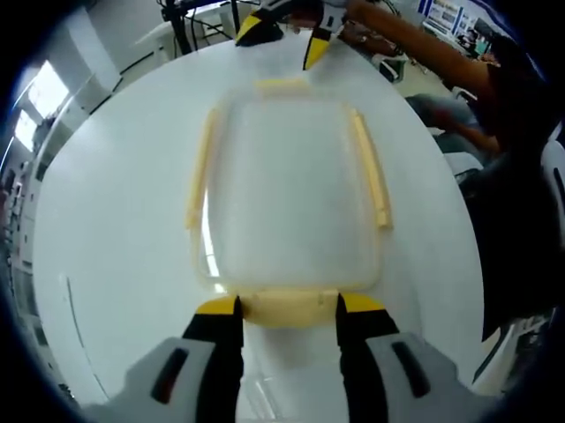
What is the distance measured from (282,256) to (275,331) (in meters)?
0.057

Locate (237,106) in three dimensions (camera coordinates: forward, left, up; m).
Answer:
(0.178, 0.055, 0.116)

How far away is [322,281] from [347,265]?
21 millimetres

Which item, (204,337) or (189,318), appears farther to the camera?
(189,318)

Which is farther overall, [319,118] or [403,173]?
[319,118]

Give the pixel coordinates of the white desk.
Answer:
(107, 220)

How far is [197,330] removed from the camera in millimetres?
66

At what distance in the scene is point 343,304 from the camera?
0.297 feet

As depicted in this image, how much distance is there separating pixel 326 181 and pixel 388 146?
8.2cm

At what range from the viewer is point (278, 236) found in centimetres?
13.3

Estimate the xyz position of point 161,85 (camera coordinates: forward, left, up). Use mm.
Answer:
(218, 224, 225)

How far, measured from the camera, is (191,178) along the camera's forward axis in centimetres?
15.1

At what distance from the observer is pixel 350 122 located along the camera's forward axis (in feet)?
0.548

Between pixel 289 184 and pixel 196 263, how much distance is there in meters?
0.095

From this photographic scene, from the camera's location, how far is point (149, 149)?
0.167 m

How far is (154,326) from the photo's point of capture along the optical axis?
0.109 metres

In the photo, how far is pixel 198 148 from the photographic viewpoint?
0.161 m

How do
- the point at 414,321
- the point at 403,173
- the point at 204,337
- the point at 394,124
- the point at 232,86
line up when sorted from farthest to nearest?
1. the point at 232,86
2. the point at 394,124
3. the point at 403,173
4. the point at 414,321
5. the point at 204,337
